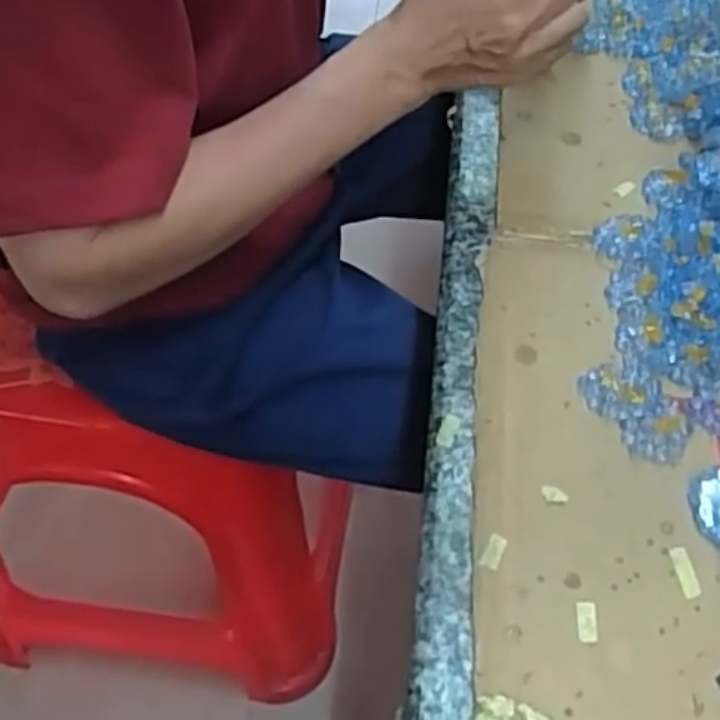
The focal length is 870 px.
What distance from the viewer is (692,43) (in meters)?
0.560

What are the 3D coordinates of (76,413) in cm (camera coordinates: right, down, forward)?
(-22.0, 3.9, 71.9)

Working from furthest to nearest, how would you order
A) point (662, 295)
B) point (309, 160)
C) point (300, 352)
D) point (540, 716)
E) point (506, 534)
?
1. point (300, 352)
2. point (309, 160)
3. point (662, 295)
4. point (506, 534)
5. point (540, 716)

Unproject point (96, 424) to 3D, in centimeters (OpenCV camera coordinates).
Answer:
(-20.4, 4.7, 71.4)

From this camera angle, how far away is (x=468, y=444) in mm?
411

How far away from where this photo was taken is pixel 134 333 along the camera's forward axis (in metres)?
0.610

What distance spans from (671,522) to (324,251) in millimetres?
388

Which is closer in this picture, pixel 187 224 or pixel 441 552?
pixel 441 552

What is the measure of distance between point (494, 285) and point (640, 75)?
0.701 feet

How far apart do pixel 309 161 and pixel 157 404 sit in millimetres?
217

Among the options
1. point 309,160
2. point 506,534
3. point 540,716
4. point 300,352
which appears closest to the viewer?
point 540,716

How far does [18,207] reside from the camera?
41.6cm

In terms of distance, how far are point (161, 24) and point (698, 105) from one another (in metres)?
0.326

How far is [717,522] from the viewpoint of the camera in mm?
378

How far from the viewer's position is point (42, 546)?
0.990 metres

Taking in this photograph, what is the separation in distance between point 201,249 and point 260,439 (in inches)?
7.02

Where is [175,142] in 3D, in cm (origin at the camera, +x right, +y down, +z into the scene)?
(-9.6, -11.5, 45.4)

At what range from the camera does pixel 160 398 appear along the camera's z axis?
60.4 centimetres

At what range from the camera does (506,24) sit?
0.430 m

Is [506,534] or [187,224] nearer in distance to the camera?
[506,534]

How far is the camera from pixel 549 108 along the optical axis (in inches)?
21.44

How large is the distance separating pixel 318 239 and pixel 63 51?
0.305m

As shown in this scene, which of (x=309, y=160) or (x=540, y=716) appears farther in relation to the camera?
(x=309, y=160)
